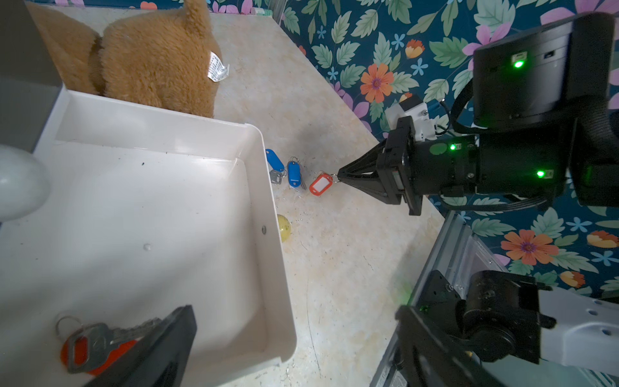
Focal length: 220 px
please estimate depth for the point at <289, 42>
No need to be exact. Approx. 62 cm
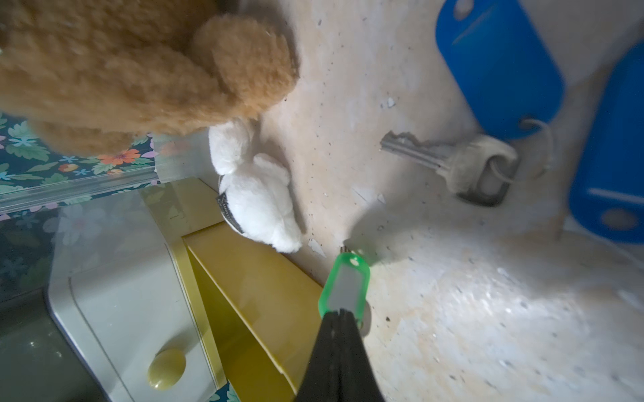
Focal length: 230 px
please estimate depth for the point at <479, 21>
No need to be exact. Approx. 7 cm
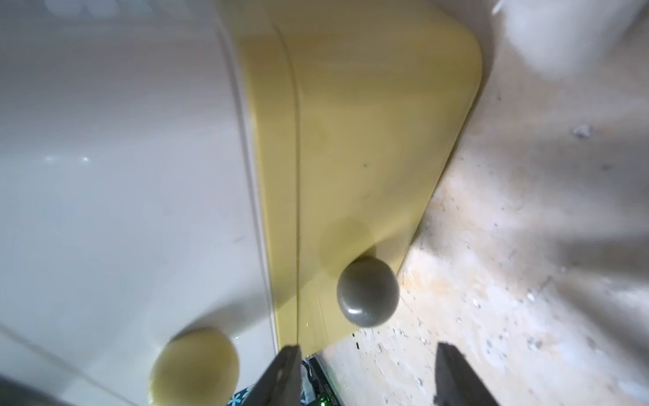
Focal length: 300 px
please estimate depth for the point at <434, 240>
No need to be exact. Approx. 13 cm
